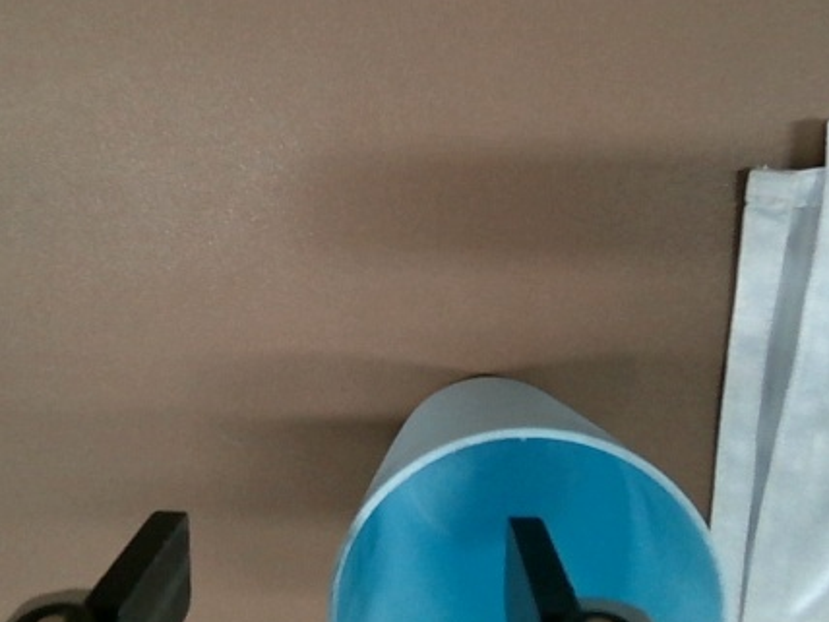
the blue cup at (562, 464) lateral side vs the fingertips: right
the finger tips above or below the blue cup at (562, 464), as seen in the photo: below
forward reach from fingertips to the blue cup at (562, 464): 6.0cm
